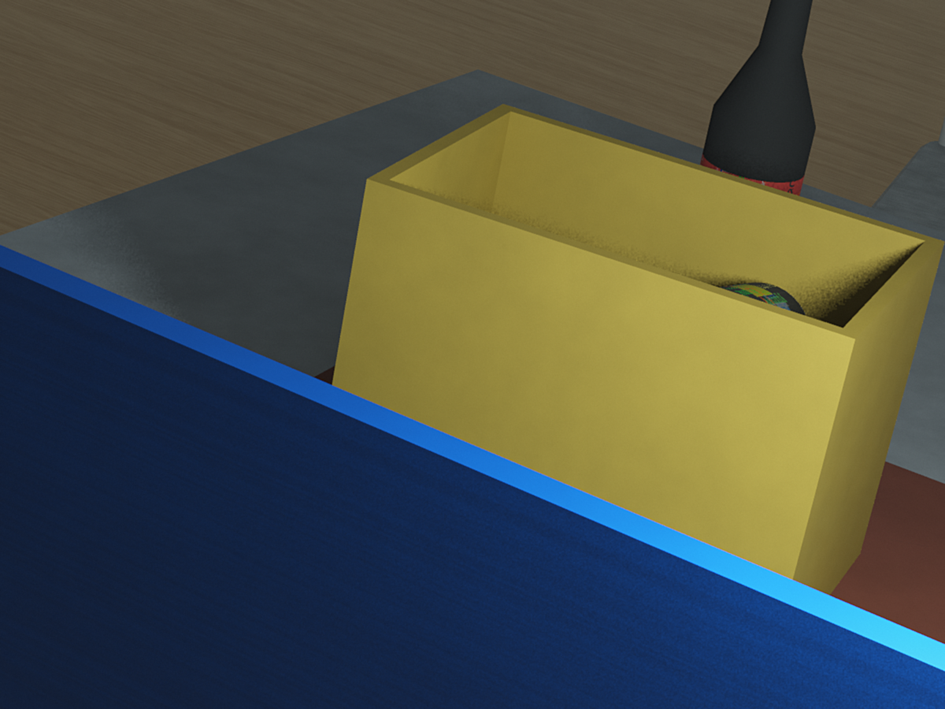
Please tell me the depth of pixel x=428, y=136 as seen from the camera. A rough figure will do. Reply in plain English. Pixel x=428, y=136 appears at a camera distance of 2.2 m.
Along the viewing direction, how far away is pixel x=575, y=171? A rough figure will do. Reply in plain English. Along the camera's viewing axis, pixel x=575, y=171 is 1.6 m out.
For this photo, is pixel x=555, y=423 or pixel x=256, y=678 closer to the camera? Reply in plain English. From the camera's viewpoint, the closer of pixel x=555, y=423 and pixel x=256, y=678 is pixel x=256, y=678.
